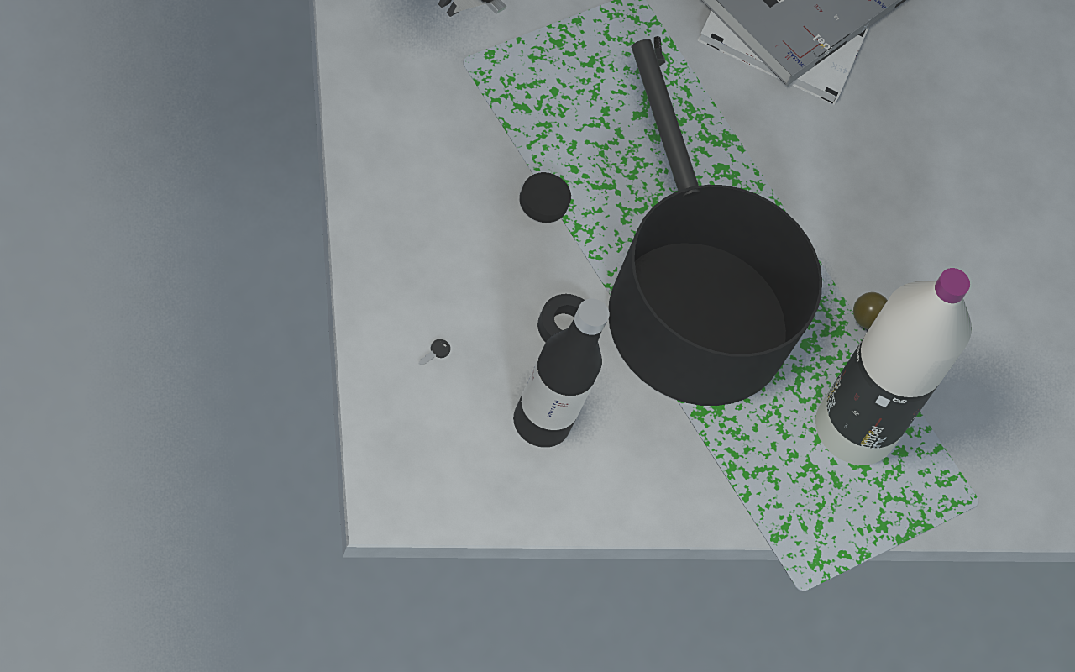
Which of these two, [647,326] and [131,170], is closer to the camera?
[647,326]

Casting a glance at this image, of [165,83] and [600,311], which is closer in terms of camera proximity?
[600,311]

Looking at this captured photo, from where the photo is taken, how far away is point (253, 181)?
4138 millimetres

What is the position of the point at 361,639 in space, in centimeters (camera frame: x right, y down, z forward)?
(-22.7, 39.2, 384.7)

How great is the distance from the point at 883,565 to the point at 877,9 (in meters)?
1.011

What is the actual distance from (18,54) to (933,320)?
5.733ft

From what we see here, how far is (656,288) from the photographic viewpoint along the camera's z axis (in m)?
3.119

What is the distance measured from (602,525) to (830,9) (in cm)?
68.9

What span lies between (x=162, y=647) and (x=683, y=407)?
1.007m

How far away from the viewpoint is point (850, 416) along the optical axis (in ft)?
9.872

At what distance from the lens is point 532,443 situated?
3.004 meters

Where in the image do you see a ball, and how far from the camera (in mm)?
[868,308], 3125 mm

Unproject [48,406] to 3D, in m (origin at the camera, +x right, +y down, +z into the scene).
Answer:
(-0.642, 0.092, 3.909)

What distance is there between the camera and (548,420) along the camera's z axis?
2.957 metres

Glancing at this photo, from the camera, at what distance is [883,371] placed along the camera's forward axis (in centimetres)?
292.2

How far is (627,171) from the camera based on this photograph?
318.6 cm

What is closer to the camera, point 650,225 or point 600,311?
point 600,311

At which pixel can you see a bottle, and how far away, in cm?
(895,369), 290.6 cm

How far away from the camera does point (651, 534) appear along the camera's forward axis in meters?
2.987
